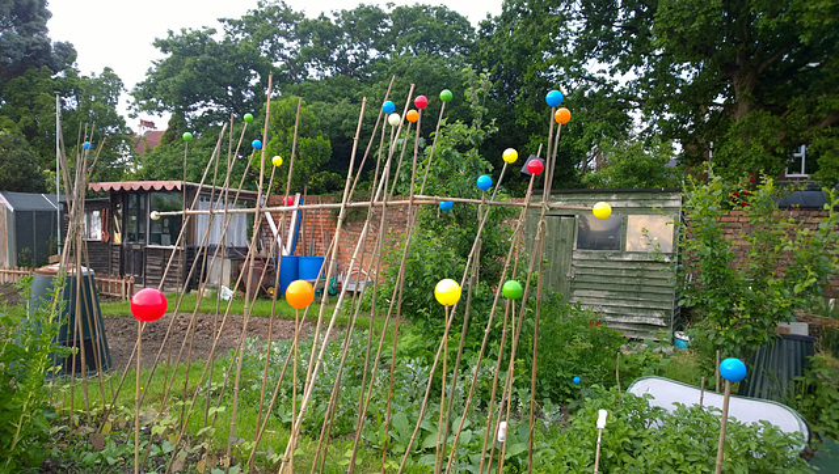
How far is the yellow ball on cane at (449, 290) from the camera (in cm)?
137.1
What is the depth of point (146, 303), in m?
1.175
